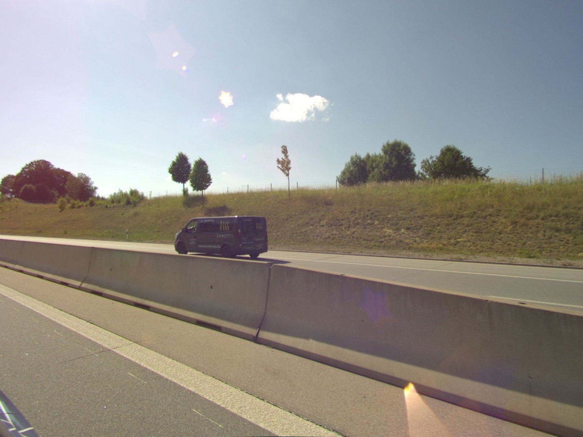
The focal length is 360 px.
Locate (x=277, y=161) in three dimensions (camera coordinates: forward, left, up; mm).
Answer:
(35018, 1339, 5296)

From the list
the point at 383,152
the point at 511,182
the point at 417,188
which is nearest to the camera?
the point at 511,182

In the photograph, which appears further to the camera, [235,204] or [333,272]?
[235,204]

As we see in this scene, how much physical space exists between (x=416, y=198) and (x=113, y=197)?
6183cm

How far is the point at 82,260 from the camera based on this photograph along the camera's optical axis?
8976 millimetres

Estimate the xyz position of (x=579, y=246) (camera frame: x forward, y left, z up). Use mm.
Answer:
(15627, -12165, -1144)

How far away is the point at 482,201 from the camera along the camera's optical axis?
71.1 feet

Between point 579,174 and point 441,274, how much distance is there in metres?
17.5

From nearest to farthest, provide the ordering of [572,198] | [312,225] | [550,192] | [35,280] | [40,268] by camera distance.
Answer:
[35,280]
[40,268]
[312,225]
[572,198]
[550,192]

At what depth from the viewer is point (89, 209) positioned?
6907 centimetres

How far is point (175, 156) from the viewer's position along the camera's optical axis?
164ft

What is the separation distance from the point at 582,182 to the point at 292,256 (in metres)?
18.0

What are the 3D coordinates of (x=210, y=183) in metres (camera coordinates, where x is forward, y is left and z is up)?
(41.51, 9.30, 3.89)

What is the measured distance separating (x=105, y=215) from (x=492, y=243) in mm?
55393

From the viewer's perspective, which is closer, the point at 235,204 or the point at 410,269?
the point at 410,269

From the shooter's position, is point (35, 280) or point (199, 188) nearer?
point (35, 280)

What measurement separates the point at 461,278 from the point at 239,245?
8550 mm

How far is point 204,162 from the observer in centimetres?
4166

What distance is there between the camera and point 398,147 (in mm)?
49171

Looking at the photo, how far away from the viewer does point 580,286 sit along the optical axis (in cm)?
901

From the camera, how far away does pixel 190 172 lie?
163 feet

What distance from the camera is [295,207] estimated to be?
1208 inches

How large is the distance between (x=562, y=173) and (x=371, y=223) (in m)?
12.5
